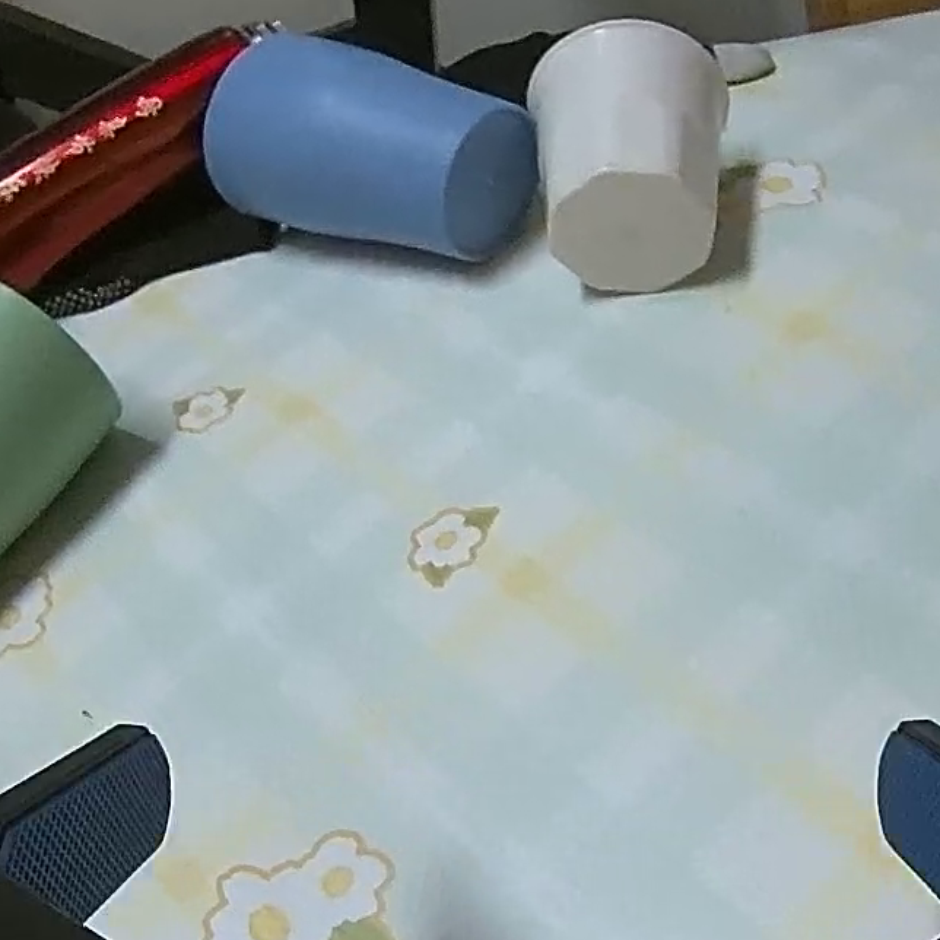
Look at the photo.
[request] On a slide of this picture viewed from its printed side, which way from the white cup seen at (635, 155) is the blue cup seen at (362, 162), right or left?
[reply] left
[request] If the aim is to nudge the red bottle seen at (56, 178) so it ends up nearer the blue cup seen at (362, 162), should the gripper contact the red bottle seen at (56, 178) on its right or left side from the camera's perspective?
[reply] left
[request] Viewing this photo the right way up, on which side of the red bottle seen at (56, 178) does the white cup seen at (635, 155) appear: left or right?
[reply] right
